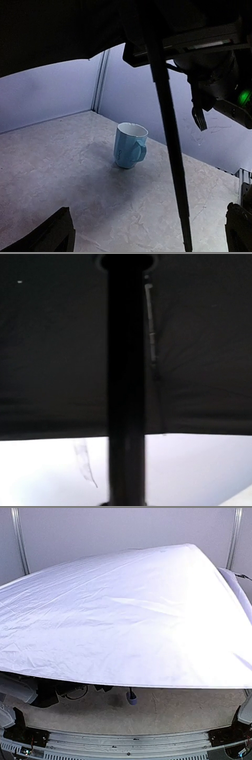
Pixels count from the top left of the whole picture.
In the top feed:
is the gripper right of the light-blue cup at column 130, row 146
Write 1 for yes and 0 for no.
1
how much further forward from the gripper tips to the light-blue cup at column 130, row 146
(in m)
0.335 metres ahead.
